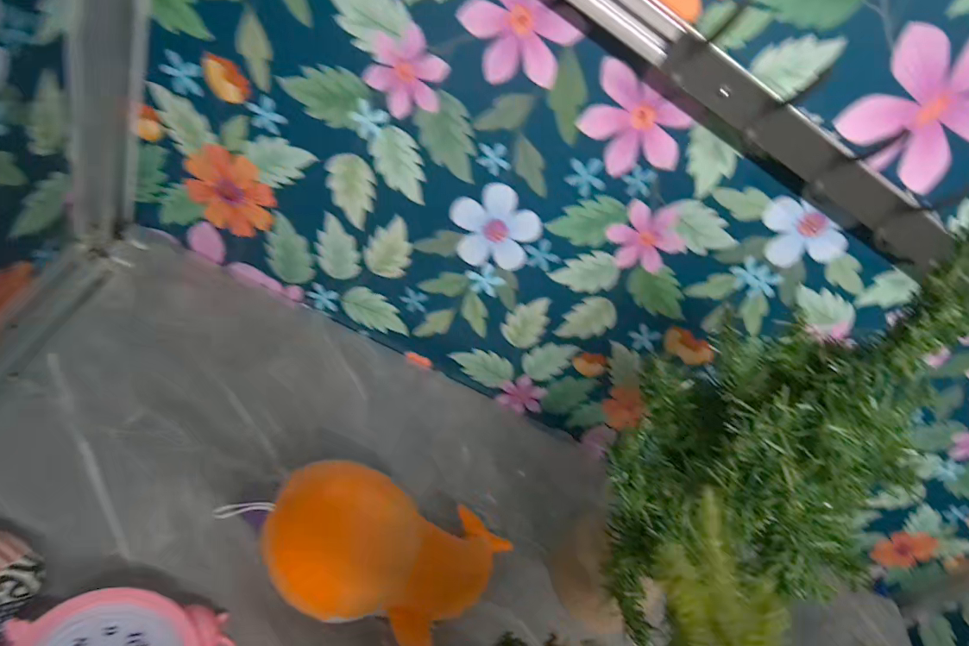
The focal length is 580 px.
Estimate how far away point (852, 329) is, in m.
0.61
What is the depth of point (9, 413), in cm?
43.0
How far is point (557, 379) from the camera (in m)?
0.69
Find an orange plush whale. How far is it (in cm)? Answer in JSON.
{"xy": [355, 555], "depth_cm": 41.1}
